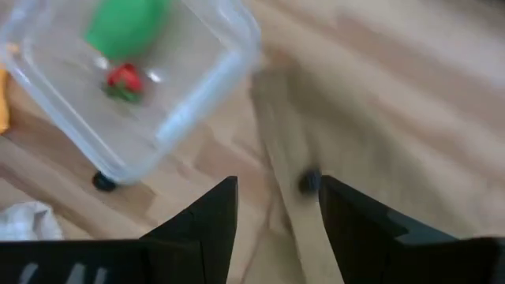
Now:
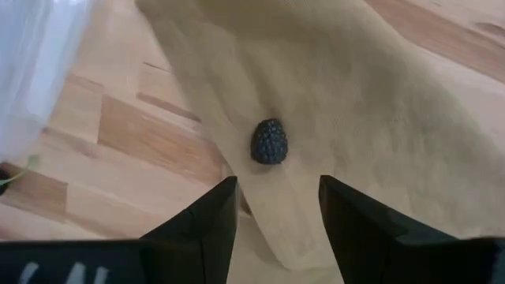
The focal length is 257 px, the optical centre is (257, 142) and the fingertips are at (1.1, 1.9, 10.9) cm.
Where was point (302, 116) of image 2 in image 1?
[334, 164]
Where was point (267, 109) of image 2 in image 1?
[312, 157]
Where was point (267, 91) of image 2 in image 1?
[315, 146]
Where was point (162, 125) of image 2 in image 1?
[241, 161]
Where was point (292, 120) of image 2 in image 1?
[327, 166]
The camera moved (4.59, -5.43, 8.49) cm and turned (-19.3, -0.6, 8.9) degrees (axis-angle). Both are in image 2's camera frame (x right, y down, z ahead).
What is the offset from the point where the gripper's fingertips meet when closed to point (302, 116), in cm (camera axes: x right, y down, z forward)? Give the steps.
Same point in image 1: (334, 164)
Lens distortion: small
Without the rotation = (334, 164) rotated by (19.3, 0.6, -8.9) degrees = (335, 63)
Shift in y = 63 − 116 = -53 px
Pixels from centre = 63 − 142 = -79 px
Depth = (focal length × move down − pixels from centre × move ahead) / shift = (257 × (-5.43) − (-79) × 8.49) / (-53) = (-1395.51 − (-670.71)) / (-53) = -724.8 / (-53) = 13.7 cm
Right of the camera = (x − centre x) × depth / focal length = (302 − 257) × 13.7 / 257 = 2.4 cm
Down from the camera = (y − centre y) × depth / focal length = (116 − 142) × 13.7 / 257 = -1.4 cm
From the fingertips = (right, down, depth) − fingertips = (2.4, -1.4, 13.7) − (1.1, 1.9, 10.9) = (1.3, -3.3, 2.8) cm
Is that point where the fingertips would close? no
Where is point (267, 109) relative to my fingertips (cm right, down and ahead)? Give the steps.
Same point in image 1: (312, 157)
Lens distortion: small
Without the rotation = (312, 157) rotated by (19.3, 0.6, -8.9) degrees = (312, 59)
Shift in y = 59 − 109 = -50 px
Pixels from centre = 59 − 142 = -83 px
Depth = (focal length × move down − pixels from centre × move ahead) / shift = (257 × (-5.43) − (-83) × 8.49) / (-50) = (-1395.51 − (-704.67)) / (-50) = -690.84 / (-50) = 13.8 cm
Right of the camera = (x − centre x) × depth / focal length = (267 − 257) × 13.8 / 257 = 0.5 cm
Down from the camera = (y − centre y) × depth / focal length = (109 − 142) × 13.8 / 257 = -1.8 cm
From the fingertips = (right, down, depth) − fingertips = (0.5, -1.8, 13.8) − (1.1, 1.9, 10.9) = (-0.6, -3.7, 2.9) cm
Is that point where the fingertips would close? no
